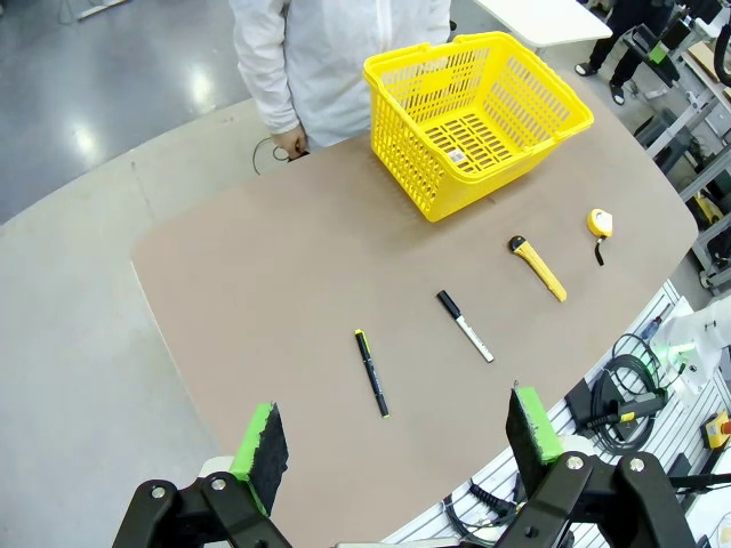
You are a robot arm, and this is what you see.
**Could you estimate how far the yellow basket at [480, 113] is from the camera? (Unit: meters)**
It's roughly 0.806 m from the lens.

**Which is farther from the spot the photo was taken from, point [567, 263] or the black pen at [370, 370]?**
Point [567, 263] is the farther one.

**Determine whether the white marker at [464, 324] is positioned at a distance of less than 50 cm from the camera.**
Nope.

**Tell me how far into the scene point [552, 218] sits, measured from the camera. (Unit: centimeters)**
It's 74.5 cm away.

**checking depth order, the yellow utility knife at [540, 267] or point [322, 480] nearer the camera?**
The nearer one is point [322, 480].

